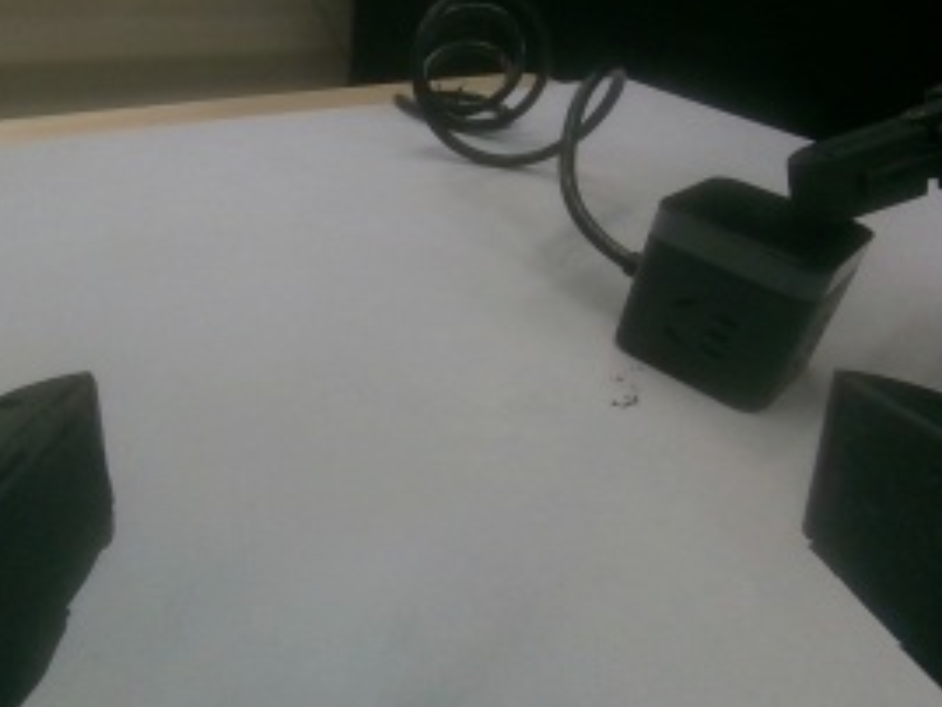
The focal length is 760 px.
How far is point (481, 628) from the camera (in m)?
0.17
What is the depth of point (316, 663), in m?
0.16
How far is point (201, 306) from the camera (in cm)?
27.4
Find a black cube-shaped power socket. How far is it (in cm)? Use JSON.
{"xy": [744, 271], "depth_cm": 24.1}
